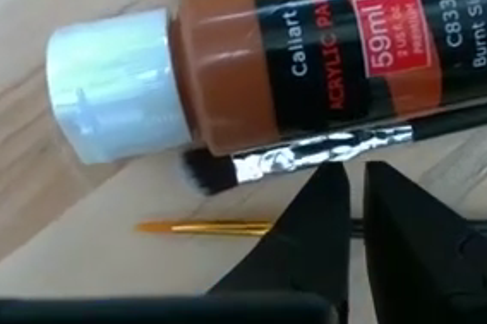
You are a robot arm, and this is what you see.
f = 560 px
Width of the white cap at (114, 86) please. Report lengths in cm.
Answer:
I'd put it at 2.2 cm.
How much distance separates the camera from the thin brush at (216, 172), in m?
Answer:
I'd estimate 0.123 m.
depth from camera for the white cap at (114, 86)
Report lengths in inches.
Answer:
I'd estimate 3.8 in.
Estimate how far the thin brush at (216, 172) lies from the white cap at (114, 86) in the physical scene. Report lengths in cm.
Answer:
Straight line: 3.6 cm.
